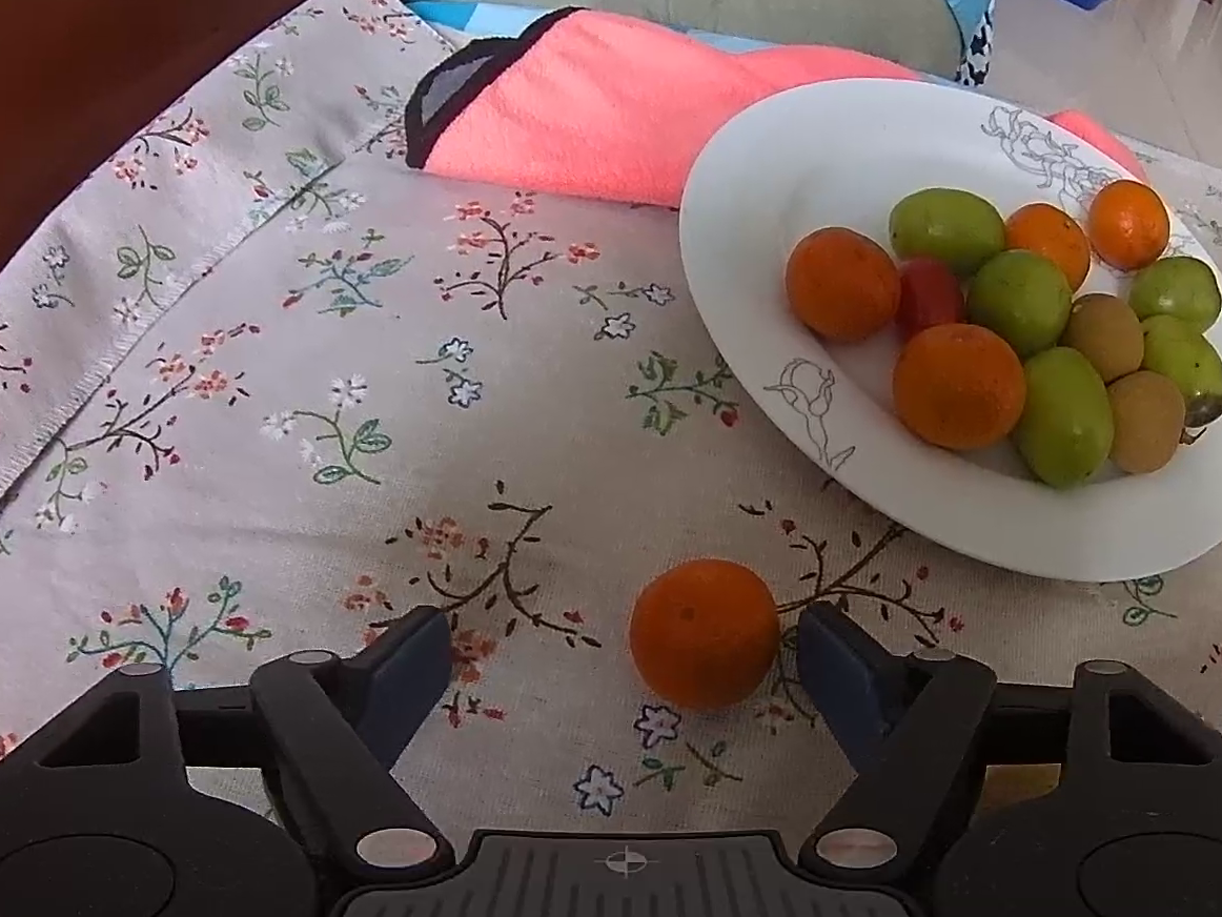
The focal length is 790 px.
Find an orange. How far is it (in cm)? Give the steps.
Position in the image: (707, 622)
Endpoints: (704, 558), (704, 710)
Apparent span = 710 - 558 = 152 px
Actual span: about 3.0 cm
Depth = focal length * actual span / apparent span = 790 * 3.0 / 152 = 15.6 cm
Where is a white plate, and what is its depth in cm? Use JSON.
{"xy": [817, 157], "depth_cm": 24.7}
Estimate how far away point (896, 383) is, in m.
0.182
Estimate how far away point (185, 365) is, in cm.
21.0
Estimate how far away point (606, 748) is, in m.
0.149
